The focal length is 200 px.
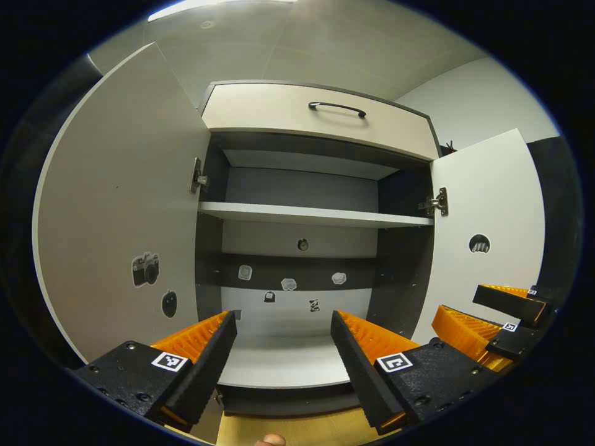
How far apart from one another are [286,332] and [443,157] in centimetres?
71.6

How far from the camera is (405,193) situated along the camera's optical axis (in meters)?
0.466

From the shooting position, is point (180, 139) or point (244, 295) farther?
point (244, 295)

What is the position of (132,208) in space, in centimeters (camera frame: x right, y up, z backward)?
(-14.3, 1.5, -12.8)

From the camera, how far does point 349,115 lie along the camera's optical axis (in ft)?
1.023

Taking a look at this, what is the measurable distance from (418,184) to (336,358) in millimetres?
585

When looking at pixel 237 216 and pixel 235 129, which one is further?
pixel 237 216

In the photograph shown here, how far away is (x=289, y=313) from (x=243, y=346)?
7.97 inches

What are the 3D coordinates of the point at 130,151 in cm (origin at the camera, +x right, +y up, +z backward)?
(-13.8, 6.9, -11.1)

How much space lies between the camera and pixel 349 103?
0.315 m

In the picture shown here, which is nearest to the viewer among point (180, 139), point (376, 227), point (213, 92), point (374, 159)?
point (180, 139)

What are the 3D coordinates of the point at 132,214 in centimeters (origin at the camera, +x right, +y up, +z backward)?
(-14.3, 1.0, -12.9)

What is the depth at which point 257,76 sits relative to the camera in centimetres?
119.9

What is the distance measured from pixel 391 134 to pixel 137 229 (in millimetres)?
430

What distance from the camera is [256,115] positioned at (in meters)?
0.288

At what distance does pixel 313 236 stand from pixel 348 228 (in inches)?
4.78

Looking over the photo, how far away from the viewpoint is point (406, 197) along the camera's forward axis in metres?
0.457

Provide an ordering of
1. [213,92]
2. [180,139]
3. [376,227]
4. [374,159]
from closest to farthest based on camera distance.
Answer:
[180,139] → [213,92] → [374,159] → [376,227]

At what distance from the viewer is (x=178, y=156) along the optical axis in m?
0.204

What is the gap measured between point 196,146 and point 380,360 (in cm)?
33.1

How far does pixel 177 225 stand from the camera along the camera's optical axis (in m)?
0.225

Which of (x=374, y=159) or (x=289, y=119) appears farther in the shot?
(x=374, y=159)

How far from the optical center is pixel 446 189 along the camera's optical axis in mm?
308
